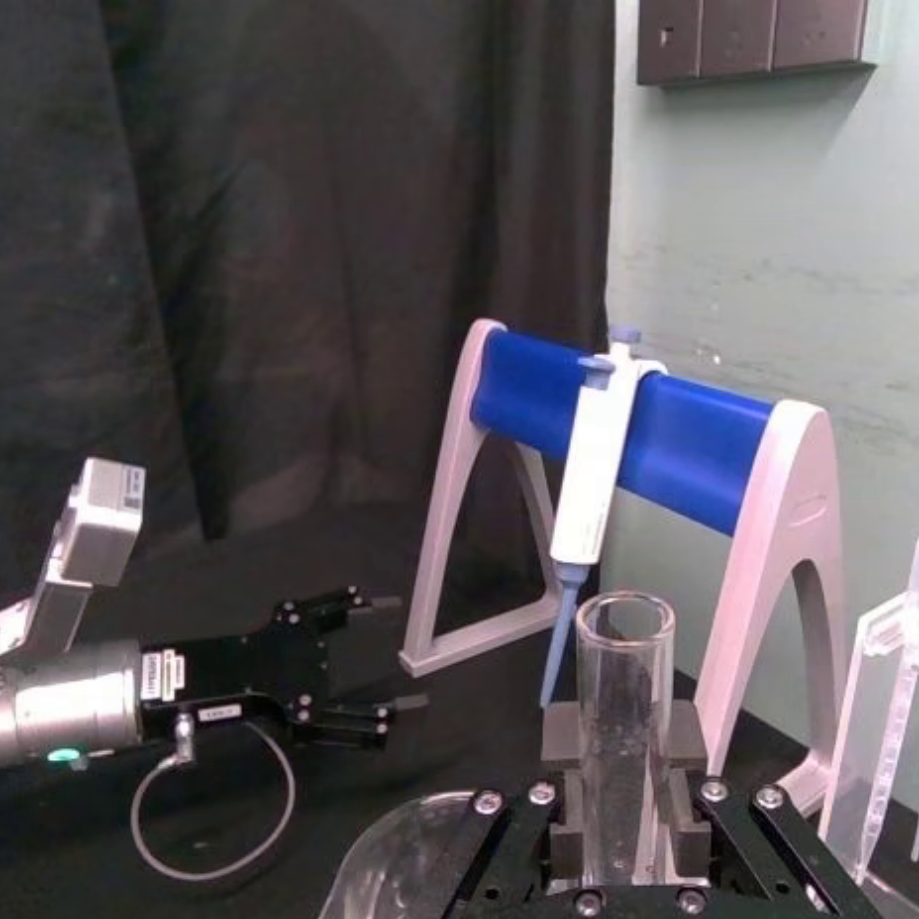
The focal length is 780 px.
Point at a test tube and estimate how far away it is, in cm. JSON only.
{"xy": [622, 624], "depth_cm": 14.2}
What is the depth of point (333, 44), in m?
0.761
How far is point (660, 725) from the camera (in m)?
0.141
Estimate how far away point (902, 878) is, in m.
0.442
